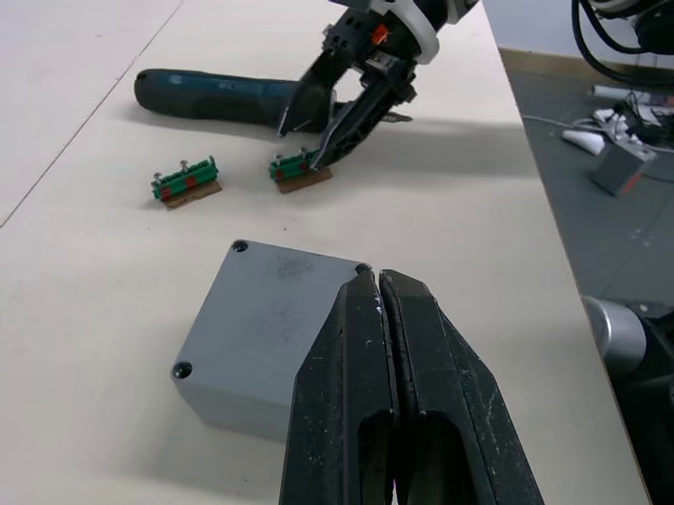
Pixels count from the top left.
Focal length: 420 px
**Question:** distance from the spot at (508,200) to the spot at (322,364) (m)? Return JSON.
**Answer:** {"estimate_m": 0.303}

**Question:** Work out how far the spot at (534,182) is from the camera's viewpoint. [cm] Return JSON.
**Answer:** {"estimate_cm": 34.5}

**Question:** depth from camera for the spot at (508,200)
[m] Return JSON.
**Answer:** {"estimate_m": 0.328}

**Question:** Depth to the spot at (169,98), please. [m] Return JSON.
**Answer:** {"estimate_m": 0.350}

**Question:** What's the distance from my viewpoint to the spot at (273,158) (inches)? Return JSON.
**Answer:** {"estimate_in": 13.2}

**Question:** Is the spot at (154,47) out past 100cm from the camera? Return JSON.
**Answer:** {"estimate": false}

